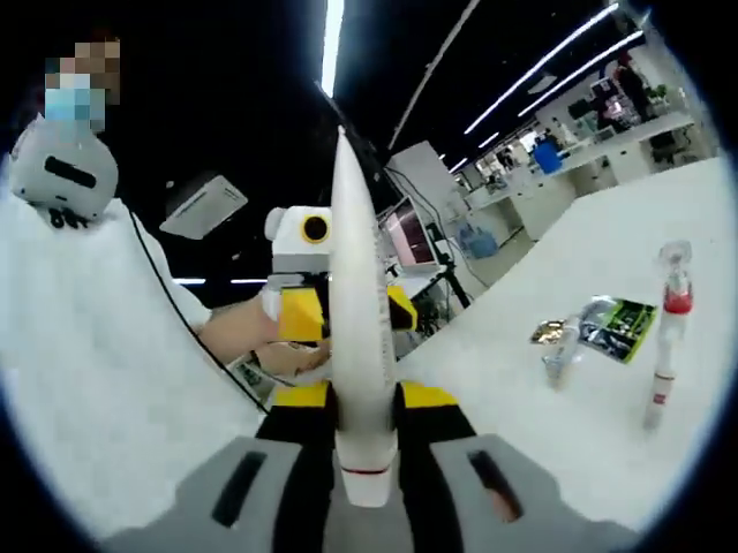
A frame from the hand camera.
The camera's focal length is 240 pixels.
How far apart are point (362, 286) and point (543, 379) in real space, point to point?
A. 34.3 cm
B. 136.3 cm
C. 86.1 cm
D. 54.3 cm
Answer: A
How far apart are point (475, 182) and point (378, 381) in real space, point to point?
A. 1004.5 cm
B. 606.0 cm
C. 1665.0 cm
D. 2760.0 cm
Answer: B
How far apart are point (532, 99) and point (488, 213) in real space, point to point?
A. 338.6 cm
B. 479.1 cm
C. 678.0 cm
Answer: A
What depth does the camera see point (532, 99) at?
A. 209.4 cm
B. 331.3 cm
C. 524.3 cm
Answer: B
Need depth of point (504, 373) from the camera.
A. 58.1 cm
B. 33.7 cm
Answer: B
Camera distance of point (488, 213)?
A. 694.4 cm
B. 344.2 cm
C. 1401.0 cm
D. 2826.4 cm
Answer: B
